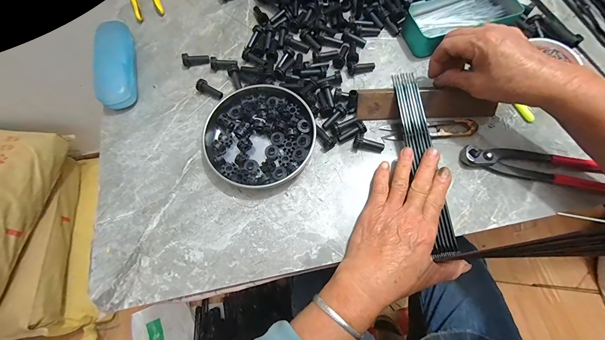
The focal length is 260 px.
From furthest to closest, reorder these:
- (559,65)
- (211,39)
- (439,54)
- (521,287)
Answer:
1. (521,287)
2. (211,39)
3. (439,54)
4. (559,65)

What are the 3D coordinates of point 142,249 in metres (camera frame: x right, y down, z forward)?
(-0.192, 0.095, 0.310)

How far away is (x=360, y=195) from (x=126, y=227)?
290 millimetres

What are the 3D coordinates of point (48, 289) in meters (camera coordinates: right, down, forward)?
(-0.774, 0.366, 0.791)

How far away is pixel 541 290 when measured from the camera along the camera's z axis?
3.260 feet

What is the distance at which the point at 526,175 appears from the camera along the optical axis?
31.5 cm

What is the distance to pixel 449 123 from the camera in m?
0.344

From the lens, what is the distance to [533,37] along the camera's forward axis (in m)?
0.377

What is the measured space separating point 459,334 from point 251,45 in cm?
59.5

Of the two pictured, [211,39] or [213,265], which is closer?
[213,265]

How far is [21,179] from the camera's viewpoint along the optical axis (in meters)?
0.782

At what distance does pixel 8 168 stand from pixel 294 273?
0.989 metres

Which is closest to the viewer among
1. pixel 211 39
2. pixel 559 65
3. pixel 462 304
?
pixel 559 65

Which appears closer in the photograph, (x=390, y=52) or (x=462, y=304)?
(x=390, y=52)

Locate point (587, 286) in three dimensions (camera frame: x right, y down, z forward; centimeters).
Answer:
(107.7, 44.0, 98.0)

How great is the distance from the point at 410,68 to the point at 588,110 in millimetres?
200

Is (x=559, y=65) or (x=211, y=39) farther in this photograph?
(x=211, y=39)

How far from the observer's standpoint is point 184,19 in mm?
437

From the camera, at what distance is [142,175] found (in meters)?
0.344

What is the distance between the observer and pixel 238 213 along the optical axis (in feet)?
1.040

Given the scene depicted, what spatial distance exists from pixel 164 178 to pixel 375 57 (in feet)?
1.130

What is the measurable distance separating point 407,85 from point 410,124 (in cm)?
5.2

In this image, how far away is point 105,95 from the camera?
366mm
